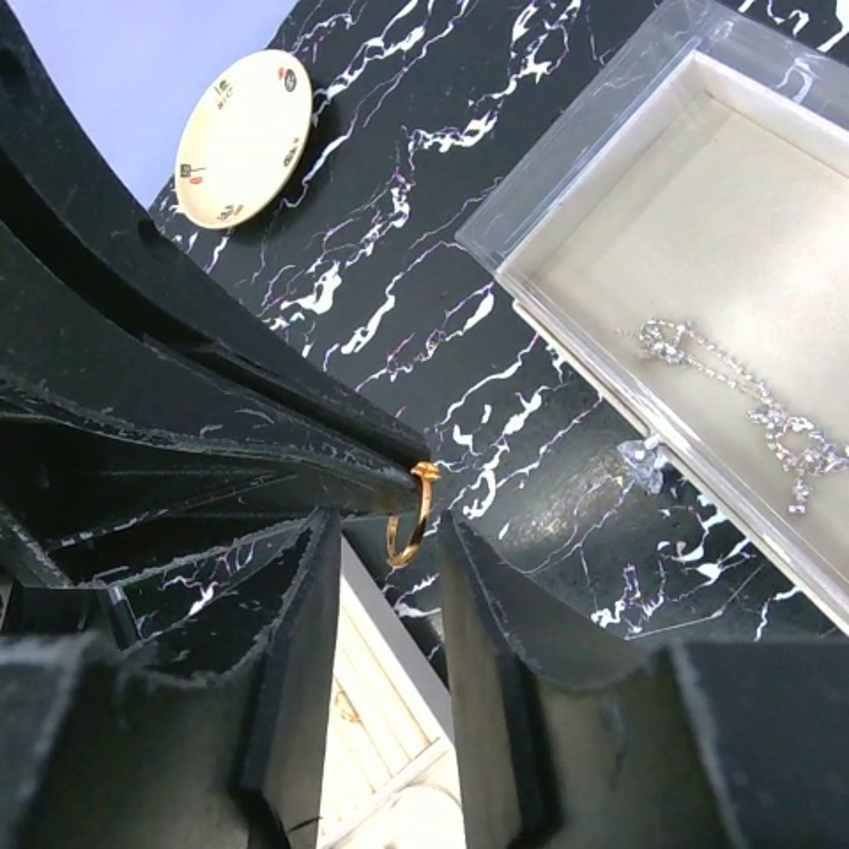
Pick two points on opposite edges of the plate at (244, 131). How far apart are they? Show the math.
True span ≈ 15.1 cm
Edge pixels: (196, 222), (291, 56)
Span in pixels = √((291 − 196)² + (222 − 56)²) = 191 px
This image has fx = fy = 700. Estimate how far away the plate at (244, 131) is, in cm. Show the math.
Distance = focal length × true span / span in pixels = 700 × 15.1 / 191 = 55.3 cm
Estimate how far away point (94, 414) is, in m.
0.10
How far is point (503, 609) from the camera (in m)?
0.09
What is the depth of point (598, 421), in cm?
37.1
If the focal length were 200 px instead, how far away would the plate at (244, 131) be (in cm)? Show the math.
Distance = focal length × true span / span in pixels = 200 × 15.1 / 191 = 15.8 cm
